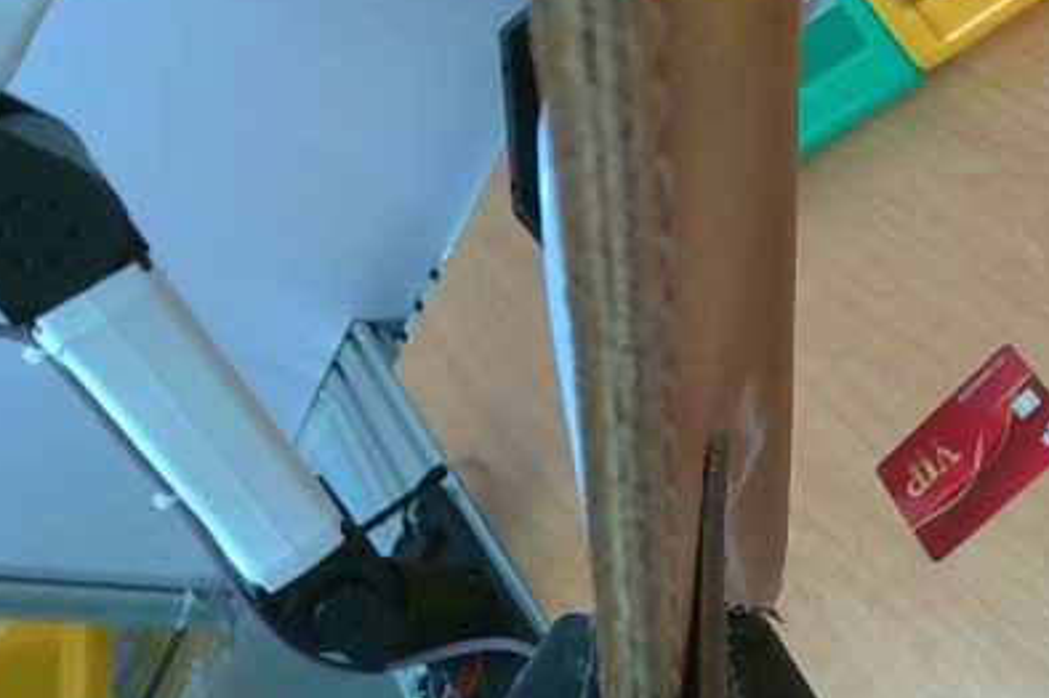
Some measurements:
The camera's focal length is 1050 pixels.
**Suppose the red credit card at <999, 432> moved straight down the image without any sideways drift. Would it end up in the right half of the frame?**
yes

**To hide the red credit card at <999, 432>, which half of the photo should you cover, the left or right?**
right

